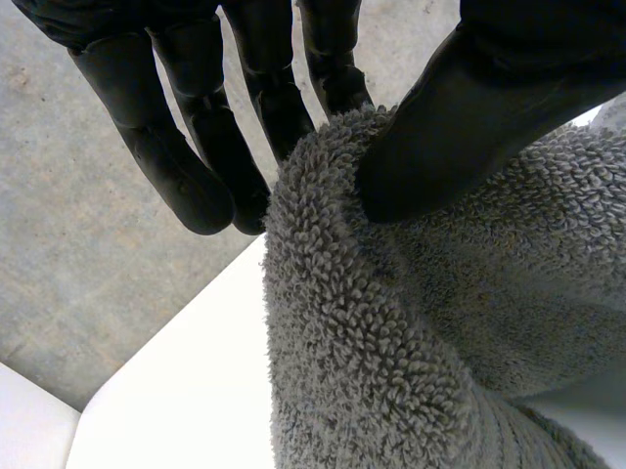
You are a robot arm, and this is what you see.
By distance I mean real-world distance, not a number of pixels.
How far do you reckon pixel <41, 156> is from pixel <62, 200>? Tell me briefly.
About 69 mm.
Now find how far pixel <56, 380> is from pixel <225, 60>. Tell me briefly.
Around 599 mm, point to point.
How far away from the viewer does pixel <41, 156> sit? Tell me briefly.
Pixel <41, 156> sits about 564 mm away.
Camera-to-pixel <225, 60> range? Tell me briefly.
Approximately 640 mm.
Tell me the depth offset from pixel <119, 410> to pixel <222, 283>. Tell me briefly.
116 mm farther.
